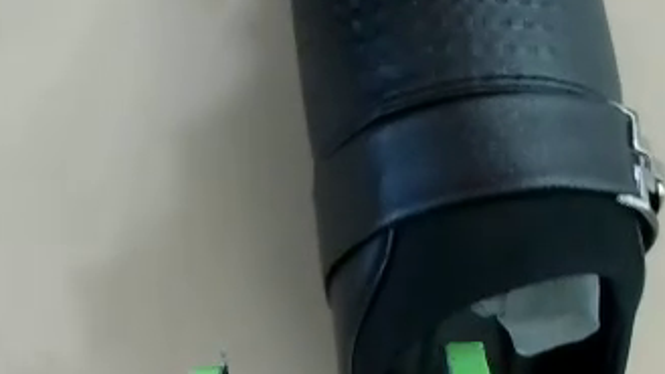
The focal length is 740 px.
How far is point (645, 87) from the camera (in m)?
0.235
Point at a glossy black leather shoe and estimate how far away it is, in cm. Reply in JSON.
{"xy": [490, 191], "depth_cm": 14.5}
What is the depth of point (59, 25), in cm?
20.6
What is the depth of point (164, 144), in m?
0.220
